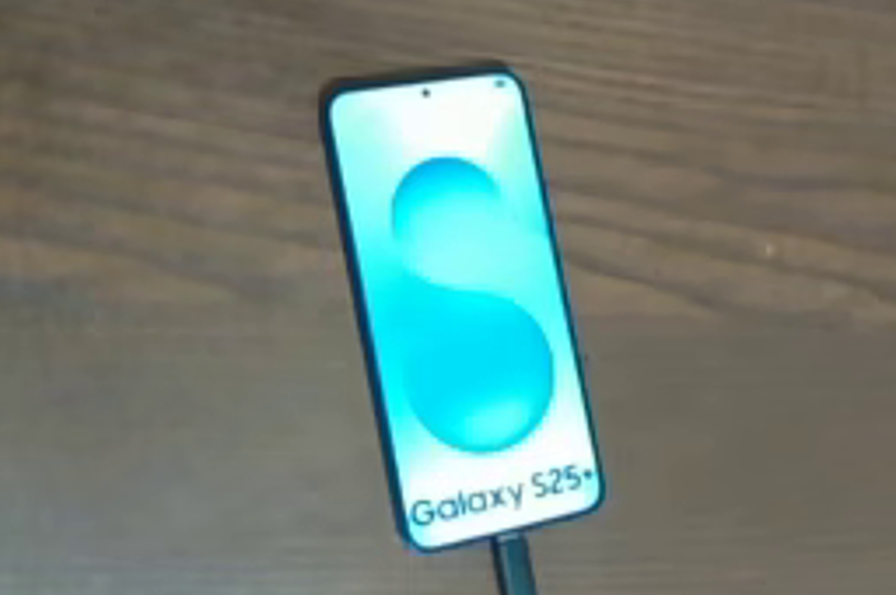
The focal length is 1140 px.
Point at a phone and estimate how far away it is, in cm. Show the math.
Location: (432, 131)
Edge pixels: (417, 74), (506, 531)
Apparent size = sqrt((506 - 417)^2 + (531 - 74)^2) = 466 px
Actual size: about 15.8 cm
Depth = focal length * actual size / apparent size = 1140 * 15.8 / 466 = 38.7 cm
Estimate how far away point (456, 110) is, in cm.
39.4
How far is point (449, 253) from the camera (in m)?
0.388
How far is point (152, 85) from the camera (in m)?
0.372
